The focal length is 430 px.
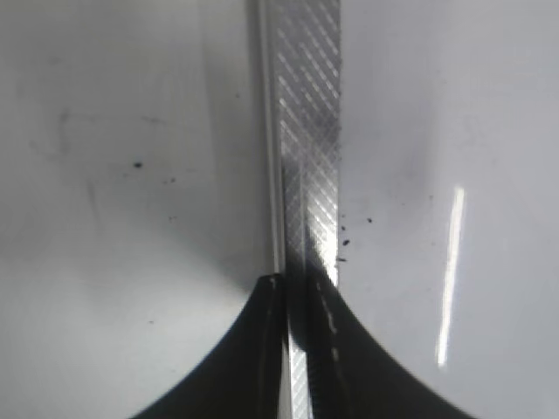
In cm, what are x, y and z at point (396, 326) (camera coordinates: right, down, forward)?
(3.6, 4.0, 13.2)

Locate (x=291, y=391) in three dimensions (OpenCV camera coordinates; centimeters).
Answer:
(0.3, 5.8, 12.8)

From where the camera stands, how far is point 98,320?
4.46 inches

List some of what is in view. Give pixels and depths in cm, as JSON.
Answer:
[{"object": "hatched metal frame strip", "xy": [307, 156], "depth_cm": 10.3}]

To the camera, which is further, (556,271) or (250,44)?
(556,271)

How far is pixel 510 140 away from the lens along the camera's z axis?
4.61 inches

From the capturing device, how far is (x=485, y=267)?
0.13 meters

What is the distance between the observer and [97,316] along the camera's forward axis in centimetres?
11.3

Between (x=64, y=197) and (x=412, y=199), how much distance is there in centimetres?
8.8

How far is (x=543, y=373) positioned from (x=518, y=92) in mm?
107

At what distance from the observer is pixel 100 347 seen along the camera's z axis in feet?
0.38

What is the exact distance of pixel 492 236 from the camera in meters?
0.13

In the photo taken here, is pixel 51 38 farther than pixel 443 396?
No

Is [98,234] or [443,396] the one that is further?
[443,396]

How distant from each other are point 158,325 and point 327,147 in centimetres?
6.6

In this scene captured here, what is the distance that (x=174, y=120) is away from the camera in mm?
100

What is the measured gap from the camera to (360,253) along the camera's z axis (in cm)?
12.0

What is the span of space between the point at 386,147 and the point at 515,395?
114 millimetres
